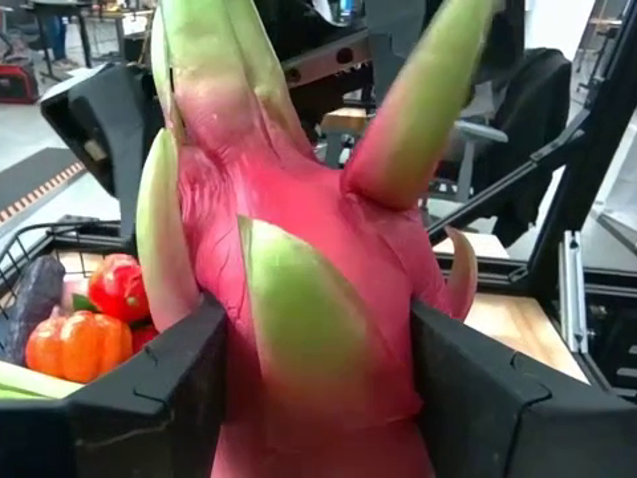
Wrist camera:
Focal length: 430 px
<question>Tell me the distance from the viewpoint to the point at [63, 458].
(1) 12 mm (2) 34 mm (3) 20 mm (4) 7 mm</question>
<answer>2</answer>
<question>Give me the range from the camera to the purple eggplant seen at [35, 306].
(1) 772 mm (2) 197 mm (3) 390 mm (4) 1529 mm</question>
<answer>3</answer>
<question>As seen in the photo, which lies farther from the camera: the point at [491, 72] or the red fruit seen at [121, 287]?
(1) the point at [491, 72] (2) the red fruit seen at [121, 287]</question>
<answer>2</answer>
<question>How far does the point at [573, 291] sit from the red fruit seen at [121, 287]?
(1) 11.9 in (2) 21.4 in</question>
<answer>2</answer>
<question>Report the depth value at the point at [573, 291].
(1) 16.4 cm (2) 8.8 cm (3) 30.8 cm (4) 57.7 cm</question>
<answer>4</answer>
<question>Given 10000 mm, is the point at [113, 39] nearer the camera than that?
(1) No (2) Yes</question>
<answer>2</answer>
